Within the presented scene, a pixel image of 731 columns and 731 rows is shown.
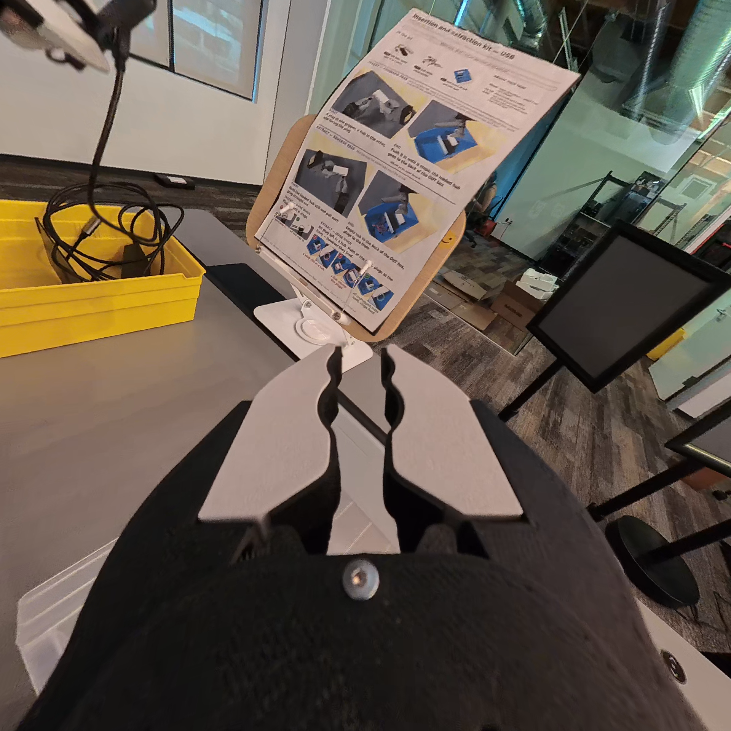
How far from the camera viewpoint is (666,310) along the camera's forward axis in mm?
611

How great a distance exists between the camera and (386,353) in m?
0.122

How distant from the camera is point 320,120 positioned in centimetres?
47.0

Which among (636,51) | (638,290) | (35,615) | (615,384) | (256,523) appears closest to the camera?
(256,523)

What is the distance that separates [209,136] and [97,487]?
3.432 metres

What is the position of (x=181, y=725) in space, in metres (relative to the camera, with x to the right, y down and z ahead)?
(-0.022, 0.043, 0.037)

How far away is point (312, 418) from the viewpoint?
3.50 inches

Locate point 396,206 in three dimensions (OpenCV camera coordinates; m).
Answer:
(0.044, -0.222, 0.429)

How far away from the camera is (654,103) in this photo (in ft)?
14.711

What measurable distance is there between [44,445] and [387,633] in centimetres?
44.6

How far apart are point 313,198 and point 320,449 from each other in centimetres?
50.2

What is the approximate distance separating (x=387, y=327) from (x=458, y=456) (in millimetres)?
377

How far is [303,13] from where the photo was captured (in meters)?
2.531

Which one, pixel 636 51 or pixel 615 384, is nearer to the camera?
pixel 615 384

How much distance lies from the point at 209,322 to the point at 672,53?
21.609 ft

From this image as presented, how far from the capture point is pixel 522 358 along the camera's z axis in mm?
2743

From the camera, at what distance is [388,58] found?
0.459 meters

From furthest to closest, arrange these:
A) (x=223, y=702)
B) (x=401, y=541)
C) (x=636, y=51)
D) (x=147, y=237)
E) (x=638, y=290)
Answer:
(x=636, y=51) → (x=638, y=290) → (x=147, y=237) → (x=401, y=541) → (x=223, y=702)

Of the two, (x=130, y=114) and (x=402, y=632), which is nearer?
(x=402, y=632)

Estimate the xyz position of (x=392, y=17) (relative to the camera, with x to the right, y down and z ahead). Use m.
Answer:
(0.303, -3.876, 3.418)

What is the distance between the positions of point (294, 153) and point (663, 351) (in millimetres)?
5611

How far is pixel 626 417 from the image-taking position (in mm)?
2639

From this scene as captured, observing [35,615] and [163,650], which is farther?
[35,615]
